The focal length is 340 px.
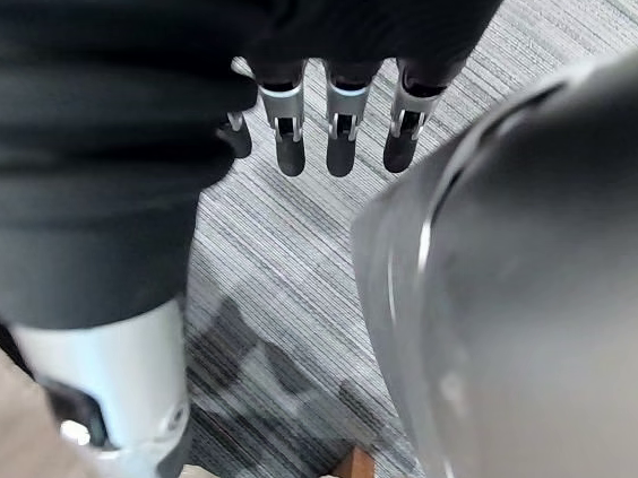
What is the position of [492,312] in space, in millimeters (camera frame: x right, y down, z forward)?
(50, 21, 97)

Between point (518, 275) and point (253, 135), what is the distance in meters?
0.52

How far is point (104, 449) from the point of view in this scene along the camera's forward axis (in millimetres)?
71

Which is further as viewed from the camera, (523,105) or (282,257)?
(282,257)

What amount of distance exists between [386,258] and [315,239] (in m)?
0.40

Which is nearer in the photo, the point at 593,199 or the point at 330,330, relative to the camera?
the point at 593,199

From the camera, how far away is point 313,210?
1.792 feet

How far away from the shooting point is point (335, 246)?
539 mm

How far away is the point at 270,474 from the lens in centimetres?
52.6

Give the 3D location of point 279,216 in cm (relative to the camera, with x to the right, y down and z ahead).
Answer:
(-6.3, -3.6, 55.3)

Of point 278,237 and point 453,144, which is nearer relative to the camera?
point 453,144

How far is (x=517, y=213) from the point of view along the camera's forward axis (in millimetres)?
96

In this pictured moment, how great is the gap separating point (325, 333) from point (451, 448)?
0.44 metres

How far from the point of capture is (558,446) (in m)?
0.08

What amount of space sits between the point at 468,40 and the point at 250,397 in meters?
0.57

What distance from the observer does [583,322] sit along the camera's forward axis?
80mm

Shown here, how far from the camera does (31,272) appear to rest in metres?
0.05

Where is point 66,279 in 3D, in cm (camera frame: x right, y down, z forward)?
(-4.1, 0.7, 5.6)

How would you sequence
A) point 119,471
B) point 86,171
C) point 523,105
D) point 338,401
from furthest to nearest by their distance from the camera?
point 338,401 > point 523,105 > point 119,471 > point 86,171

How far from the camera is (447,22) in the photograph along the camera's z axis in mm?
73

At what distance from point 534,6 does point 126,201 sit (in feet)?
2.26

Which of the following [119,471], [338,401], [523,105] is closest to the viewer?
[119,471]

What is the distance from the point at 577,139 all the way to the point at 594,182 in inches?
0.54
